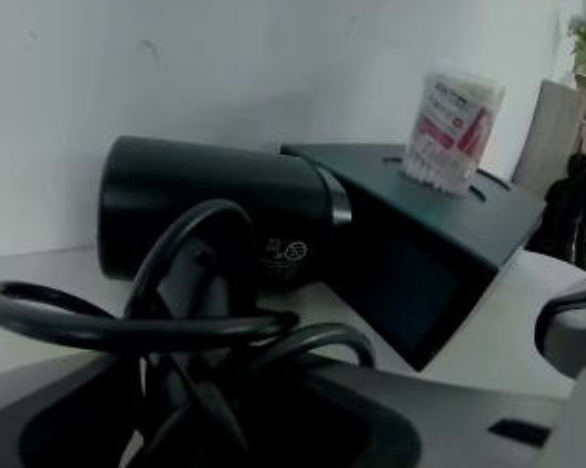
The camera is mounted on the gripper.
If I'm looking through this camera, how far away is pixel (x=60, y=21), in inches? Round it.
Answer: 3
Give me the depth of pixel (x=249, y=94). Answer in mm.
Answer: 173
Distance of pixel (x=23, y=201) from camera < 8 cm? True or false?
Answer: false
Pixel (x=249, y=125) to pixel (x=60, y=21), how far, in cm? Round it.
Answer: 13
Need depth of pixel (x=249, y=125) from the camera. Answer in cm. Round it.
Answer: 18
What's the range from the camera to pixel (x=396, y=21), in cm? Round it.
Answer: 22
